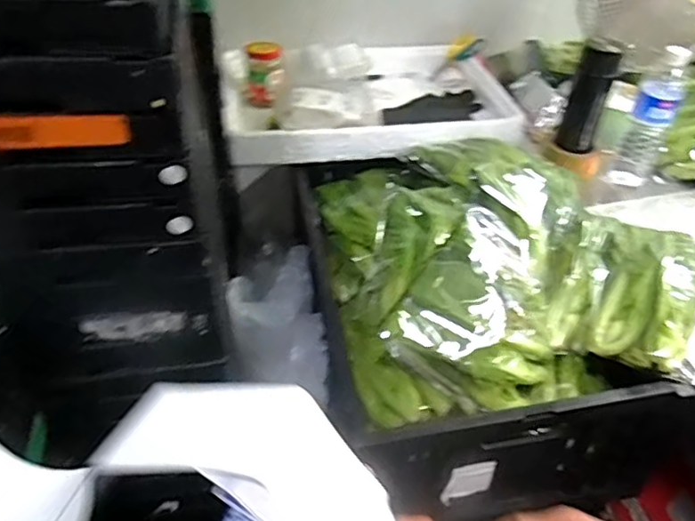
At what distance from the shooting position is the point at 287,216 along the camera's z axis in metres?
1.109

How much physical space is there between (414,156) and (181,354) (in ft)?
1.748

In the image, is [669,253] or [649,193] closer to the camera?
[669,253]

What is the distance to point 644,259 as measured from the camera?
70.8 centimetres

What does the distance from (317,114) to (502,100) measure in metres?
0.344

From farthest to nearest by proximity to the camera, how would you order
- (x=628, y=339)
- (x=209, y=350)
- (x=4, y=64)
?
(x=628, y=339), (x=209, y=350), (x=4, y=64)

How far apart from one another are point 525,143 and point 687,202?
287mm

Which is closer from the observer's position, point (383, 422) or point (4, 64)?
point (4, 64)

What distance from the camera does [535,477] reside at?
0.744 metres

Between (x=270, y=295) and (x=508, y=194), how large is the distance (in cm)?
35.8

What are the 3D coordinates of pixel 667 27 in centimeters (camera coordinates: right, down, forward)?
(55.4, -40.4, 100.9)

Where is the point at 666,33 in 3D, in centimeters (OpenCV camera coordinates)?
(55.8, -39.8, 102.1)

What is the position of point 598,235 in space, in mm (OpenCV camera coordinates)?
(323, -33, 755)

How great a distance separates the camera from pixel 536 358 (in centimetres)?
68.8

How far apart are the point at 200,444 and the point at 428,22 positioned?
113.3 cm

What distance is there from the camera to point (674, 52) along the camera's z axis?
85.6cm

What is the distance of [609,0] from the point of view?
98.9 cm

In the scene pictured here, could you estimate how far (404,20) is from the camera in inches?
48.20

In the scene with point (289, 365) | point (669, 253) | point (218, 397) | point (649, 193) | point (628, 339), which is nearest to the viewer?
point (218, 397)

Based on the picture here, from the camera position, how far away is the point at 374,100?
1.112 metres

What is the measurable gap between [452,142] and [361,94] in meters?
0.213

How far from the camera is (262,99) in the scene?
108.9 cm

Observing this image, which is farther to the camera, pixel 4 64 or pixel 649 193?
pixel 649 193
